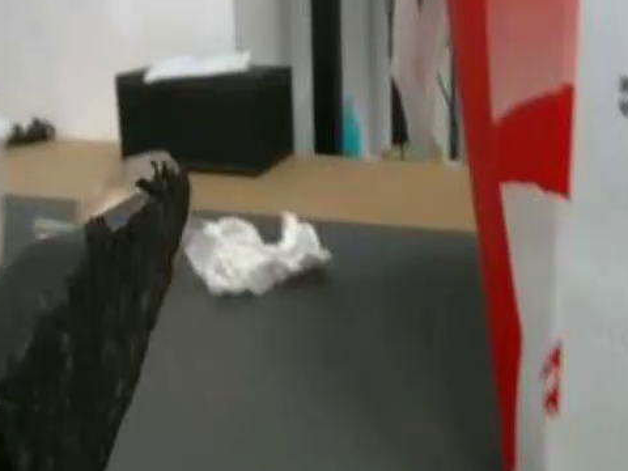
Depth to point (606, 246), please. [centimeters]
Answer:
About 21.4 cm.
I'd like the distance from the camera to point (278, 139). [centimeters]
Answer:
About 88.2 cm.
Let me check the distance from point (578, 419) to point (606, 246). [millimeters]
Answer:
About 50 mm.
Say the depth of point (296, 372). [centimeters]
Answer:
About 42.4 cm.
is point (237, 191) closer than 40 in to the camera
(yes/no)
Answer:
Yes.
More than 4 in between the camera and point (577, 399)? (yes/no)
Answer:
Yes.
